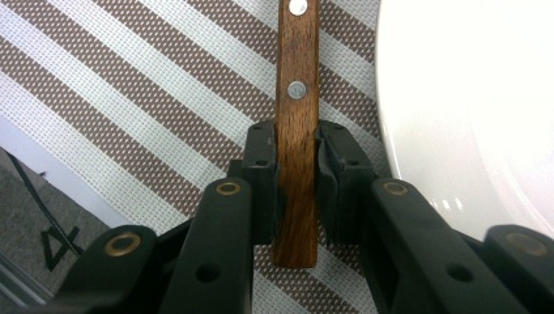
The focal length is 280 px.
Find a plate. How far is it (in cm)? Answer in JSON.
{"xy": [464, 60], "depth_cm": 9.3}
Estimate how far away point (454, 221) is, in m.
0.092
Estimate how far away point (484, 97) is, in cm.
9.9
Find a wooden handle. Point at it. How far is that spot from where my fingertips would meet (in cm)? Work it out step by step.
Where the fingertips would meet: pixel (289, 144), depth: about 10.8 cm
Wooden handle: pixel (297, 111), depth: about 9.2 cm
Forward = object depth - fingertip depth = 9.2 - 10.8 = -1.6 cm
Right of the fingertips: about 0.2 cm
Down from the fingertips: about -1.0 cm
Distance = sqrt(forward^2 + right^2 + down^2) = sqrt((-1.6)^2 + 0.2^2 + (-1.0)^2) = 1.9 cm
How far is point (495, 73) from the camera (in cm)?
9.8
